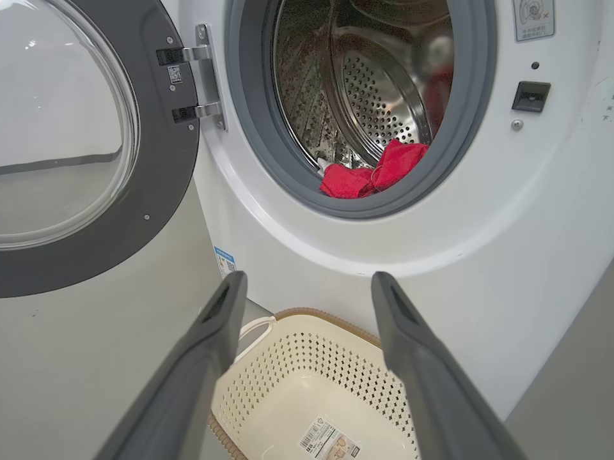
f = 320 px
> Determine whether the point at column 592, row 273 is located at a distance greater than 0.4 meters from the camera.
no
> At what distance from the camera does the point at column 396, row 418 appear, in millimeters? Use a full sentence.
The camera sees the point at column 396, row 418 at a depth of 462 millimeters.
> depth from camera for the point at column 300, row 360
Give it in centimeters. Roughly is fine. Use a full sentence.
The camera sees the point at column 300, row 360 at a depth of 54 centimeters.
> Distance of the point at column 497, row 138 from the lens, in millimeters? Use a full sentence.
The distance between the lens and the point at column 497, row 138 is 275 millimeters.
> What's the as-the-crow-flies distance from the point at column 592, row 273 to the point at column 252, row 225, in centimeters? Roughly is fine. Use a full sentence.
The Euclidean distance from the point at column 592, row 273 to the point at column 252, row 225 measures 44 centimeters.
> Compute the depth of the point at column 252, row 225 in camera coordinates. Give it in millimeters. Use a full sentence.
In this image, the depth of the point at column 252, row 225 is roughly 548 millimeters.
